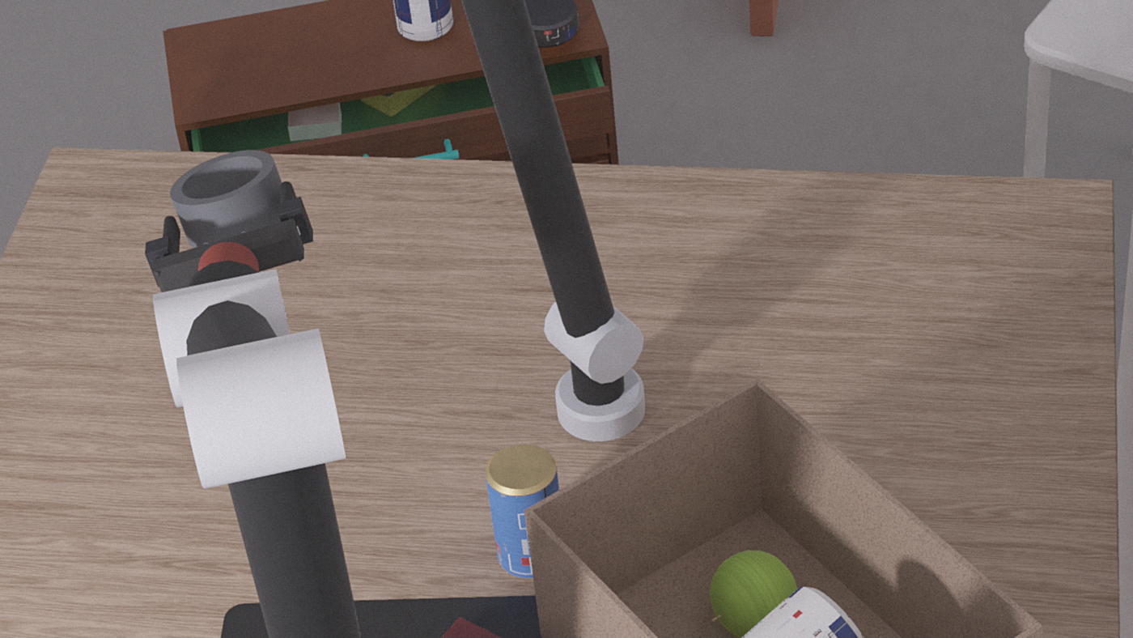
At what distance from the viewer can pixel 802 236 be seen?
107.35 inches

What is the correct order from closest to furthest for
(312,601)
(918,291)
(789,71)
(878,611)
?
(312,601) < (878,611) < (918,291) < (789,71)

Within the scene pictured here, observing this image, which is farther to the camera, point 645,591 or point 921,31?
point 921,31

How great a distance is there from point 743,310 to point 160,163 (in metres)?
0.722

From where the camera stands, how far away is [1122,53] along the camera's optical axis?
10.551ft

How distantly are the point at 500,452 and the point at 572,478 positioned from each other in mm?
157

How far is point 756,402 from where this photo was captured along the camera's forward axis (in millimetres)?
2336

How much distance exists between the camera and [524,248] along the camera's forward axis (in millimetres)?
2748

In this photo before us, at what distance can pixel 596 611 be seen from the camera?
219.0 cm

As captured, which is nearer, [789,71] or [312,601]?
[312,601]

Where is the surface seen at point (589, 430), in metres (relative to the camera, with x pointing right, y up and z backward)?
(0.023, -0.110, -2.509)

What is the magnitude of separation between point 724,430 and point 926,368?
322mm

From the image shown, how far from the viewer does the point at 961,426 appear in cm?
249.8

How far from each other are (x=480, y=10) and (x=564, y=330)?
42.7 cm

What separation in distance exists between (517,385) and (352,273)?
0.263 metres

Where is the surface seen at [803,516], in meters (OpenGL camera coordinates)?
(0.221, -0.184, -2.364)

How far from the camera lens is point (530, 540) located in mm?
2250

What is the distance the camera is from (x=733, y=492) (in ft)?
7.846

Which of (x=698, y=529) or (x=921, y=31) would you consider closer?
(x=698, y=529)

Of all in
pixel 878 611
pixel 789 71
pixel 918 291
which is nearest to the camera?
pixel 878 611

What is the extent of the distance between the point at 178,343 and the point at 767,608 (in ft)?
1.966

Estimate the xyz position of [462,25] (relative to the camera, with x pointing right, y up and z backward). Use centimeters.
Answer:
(-14.1, 39.7, -342.7)

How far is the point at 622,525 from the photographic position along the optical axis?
2.317 m
